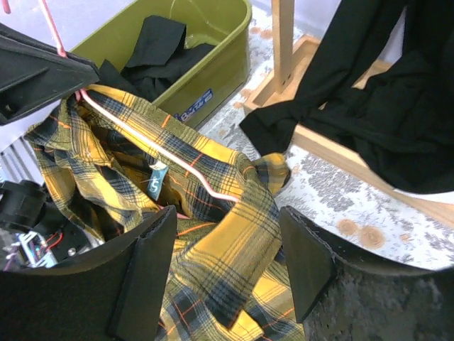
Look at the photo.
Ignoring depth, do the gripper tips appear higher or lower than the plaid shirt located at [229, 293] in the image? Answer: higher
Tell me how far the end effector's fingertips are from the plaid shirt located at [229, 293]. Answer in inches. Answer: 2.6 in
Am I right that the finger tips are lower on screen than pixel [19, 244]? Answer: no
